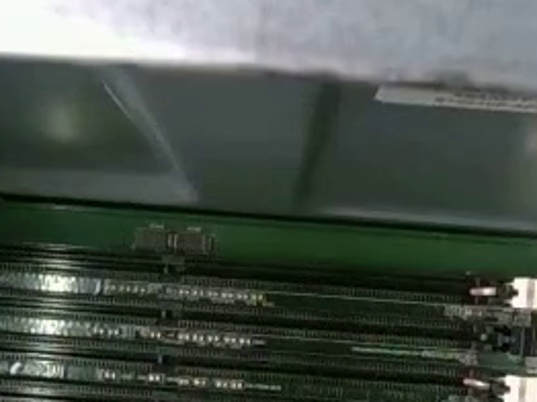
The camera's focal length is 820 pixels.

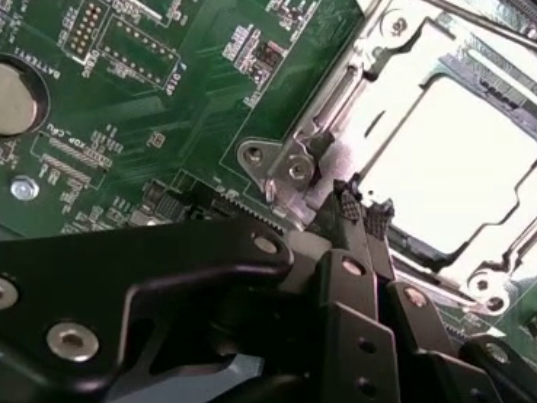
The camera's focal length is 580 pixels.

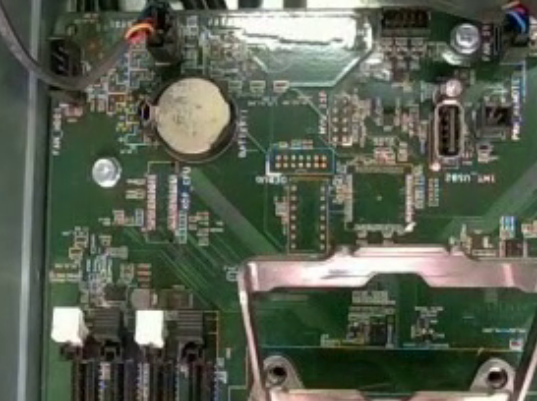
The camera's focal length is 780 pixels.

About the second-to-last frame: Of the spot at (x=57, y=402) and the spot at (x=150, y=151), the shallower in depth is the spot at (x=57, y=402).
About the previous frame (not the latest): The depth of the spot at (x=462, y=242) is 17.1 cm.
